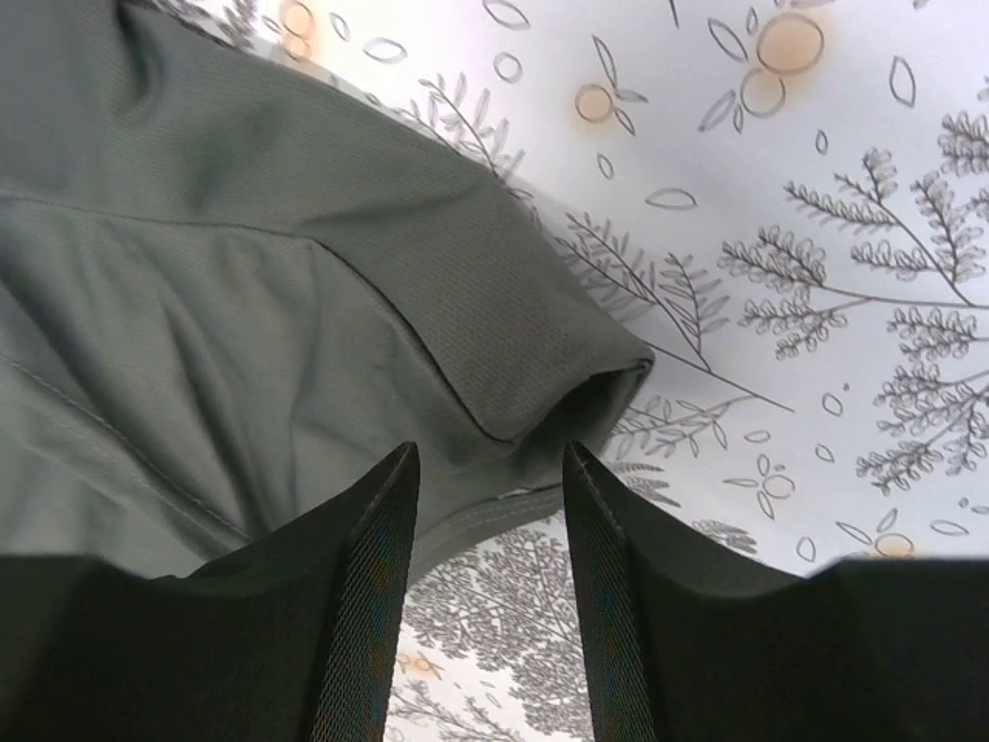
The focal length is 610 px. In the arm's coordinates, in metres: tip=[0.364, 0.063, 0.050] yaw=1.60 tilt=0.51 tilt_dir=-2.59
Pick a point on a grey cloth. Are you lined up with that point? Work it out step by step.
Grey cloth: at (263, 286)
Spot straight below the gripper: (507, 422)
Error right in the image ≈ -0.080 m
Error up in the image ≈ 0.028 m
Image right, in the arm's axes = (cos(yaw), sin(yaw)) = (cos(1.60), sin(1.60)) = (-0.029, 1.000)
Image up, in the arm's axes = (-sin(yaw), cos(yaw)) = (-1.000, -0.029)
Move = error right * image right + error up * image up = -0.080 * (-0.029, 1.000) + 0.028 * (-1.000, -0.029) = (-0.026, -0.081) m
Target = tip + move = (0.364, 0.063) + (-0.026, -0.081) = (0.338, -0.018) m
Length of the move = sqrt((-0.026)^2 + (-0.081)^2) = 0.085 m
Lined up (within 0.02 m)? 0.085 >= 0.02, so no
